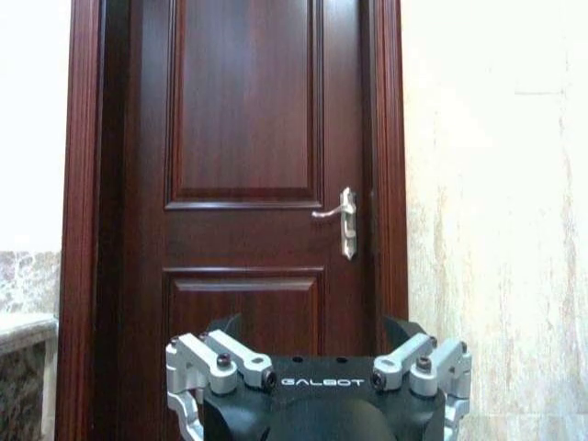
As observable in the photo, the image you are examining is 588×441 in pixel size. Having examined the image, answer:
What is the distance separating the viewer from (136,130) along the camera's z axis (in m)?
0.817

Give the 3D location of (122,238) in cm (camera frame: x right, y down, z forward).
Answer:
(-46.6, 3.1, 79.2)

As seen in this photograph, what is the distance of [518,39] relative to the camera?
75.2cm

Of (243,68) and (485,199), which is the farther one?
(243,68)

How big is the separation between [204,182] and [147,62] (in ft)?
1.001

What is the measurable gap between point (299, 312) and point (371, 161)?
13.85 inches

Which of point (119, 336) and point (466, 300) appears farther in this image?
point (119, 336)

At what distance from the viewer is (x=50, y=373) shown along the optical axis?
665 mm

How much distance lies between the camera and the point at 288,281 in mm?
800

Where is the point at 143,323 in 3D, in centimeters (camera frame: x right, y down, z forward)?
(-40.5, 19.9, 78.2)

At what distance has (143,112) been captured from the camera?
82.1cm

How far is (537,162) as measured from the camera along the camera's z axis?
2.399 feet

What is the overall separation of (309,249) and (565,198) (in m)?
0.635

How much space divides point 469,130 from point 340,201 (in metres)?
0.345

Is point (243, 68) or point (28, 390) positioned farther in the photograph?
point (243, 68)

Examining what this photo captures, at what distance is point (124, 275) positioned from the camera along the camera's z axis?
0.789 meters

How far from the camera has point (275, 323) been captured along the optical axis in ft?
2.600

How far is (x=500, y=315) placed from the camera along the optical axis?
27.62 inches

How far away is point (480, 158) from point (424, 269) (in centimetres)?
25.0

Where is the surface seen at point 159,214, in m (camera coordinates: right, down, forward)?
(-0.373, -0.017, 0.803)

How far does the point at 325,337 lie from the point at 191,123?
570mm
